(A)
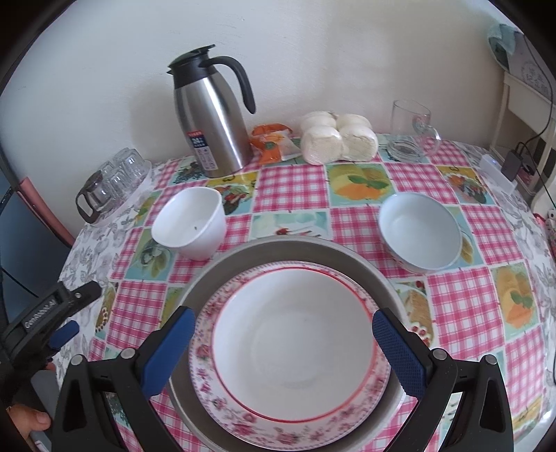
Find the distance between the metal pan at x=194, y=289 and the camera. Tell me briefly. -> Its depth is about 21 cm.
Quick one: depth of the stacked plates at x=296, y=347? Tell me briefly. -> Its depth is about 19 cm.
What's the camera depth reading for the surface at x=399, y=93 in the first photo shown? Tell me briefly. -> I'd say 37 cm.
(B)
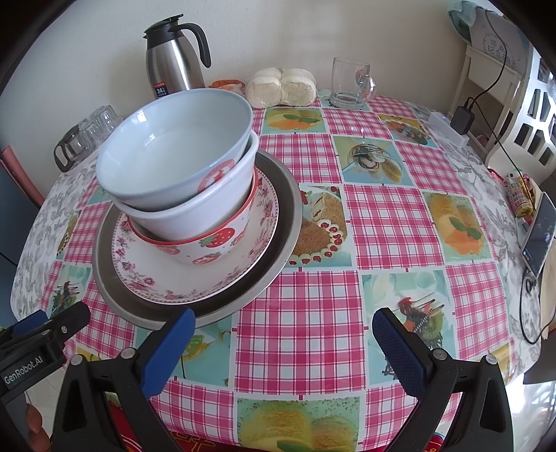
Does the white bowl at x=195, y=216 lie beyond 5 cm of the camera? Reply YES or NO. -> YES
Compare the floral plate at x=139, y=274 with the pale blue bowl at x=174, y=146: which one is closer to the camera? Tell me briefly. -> The pale blue bowl is closer.
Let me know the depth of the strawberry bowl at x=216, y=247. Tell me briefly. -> 15 cm.
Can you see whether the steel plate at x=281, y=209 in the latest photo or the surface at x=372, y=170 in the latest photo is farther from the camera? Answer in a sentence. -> The surface at x=372, y=170 in the latest photo is the more distant one.
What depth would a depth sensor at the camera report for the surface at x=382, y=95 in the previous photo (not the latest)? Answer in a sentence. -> The camera is 39 cm from the surface at x=382, y=95 in the previous photo (not the latest).
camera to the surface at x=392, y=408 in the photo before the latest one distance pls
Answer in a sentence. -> The camera is 12 cm from the surface at x=392, y=408 in the photo before the latest one.
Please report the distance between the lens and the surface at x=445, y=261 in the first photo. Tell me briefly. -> Around 19 cm.
